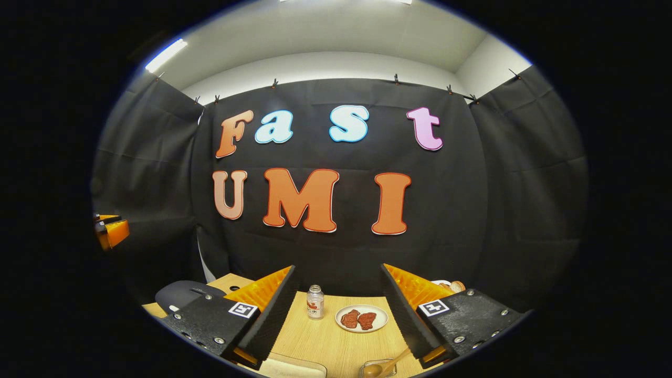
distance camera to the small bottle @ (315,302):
18 inches
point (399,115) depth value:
29 inches
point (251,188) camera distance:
30 inches
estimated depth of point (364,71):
32 inches
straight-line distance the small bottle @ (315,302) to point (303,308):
7 inches
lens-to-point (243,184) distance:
31 inches
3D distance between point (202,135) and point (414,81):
57 inches
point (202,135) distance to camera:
31 inches
